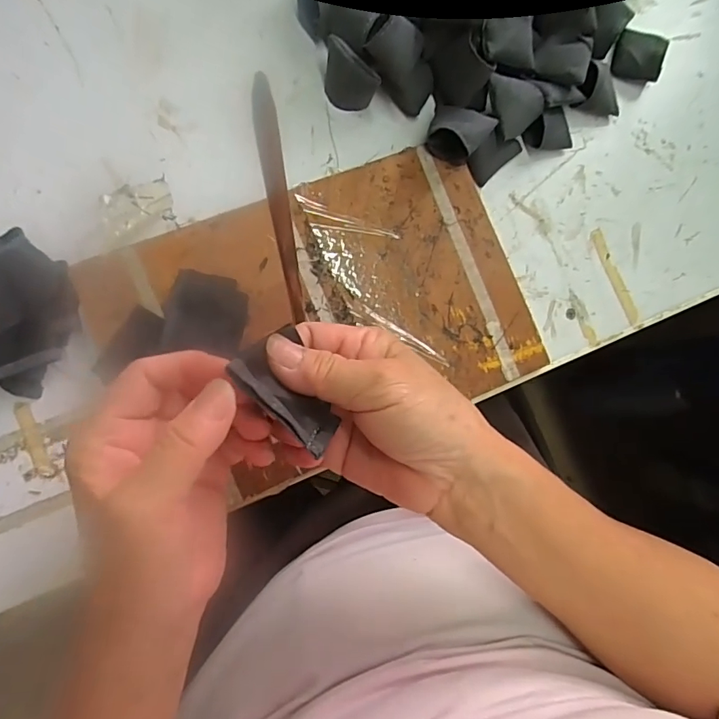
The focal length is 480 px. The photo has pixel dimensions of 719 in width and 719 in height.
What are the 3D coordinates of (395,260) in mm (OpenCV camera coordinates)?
(25, -68, 329)

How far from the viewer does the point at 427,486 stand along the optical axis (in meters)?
0.21

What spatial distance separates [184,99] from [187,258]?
4.69 inches

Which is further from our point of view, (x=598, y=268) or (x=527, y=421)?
(x=527, y=421)

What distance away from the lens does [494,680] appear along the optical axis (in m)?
0.23

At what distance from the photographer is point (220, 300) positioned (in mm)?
308

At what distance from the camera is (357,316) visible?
0.32 metres

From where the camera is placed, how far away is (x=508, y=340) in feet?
1.09

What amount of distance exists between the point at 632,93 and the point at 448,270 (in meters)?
0.22

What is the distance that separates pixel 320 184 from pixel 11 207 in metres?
0.20

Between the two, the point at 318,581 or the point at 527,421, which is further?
the point at 527,421

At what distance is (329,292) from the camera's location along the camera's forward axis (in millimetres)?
320

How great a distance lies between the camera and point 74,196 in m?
0.32

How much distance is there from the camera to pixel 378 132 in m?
0.35

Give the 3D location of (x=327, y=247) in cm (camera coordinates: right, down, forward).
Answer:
(-2.1, -7.5, 32.2)

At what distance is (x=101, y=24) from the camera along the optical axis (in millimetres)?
331

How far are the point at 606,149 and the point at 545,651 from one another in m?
0.35

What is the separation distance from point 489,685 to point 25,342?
1.023ft

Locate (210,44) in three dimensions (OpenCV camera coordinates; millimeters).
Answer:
(-105, -223, 339)

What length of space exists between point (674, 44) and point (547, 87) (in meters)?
0.15

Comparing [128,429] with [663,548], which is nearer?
[128,429]

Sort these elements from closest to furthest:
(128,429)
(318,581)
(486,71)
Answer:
(128,429)
(318,581)
(486,71)

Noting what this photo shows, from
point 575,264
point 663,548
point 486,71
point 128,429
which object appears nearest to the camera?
point 128,429
